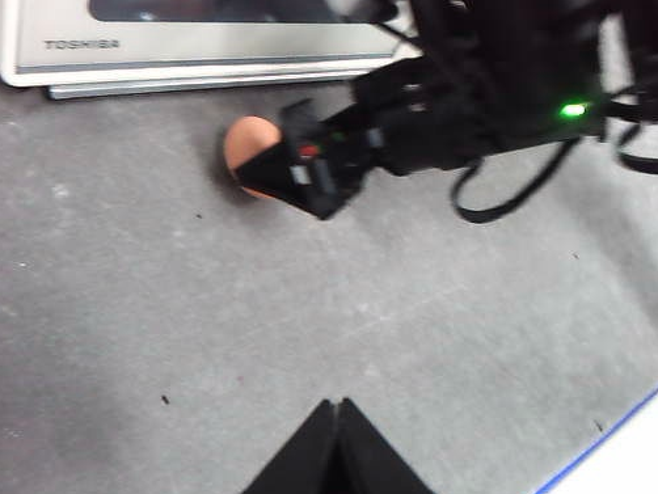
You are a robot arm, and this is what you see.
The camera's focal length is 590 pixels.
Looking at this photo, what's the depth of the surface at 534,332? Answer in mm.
About 465 mm
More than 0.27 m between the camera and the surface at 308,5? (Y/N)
Y
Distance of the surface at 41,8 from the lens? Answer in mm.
About 307 mm
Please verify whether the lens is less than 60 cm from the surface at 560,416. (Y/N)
Y
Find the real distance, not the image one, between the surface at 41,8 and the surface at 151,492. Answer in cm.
About 24.6 cm
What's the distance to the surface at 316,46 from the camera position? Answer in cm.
About 45.1 cm
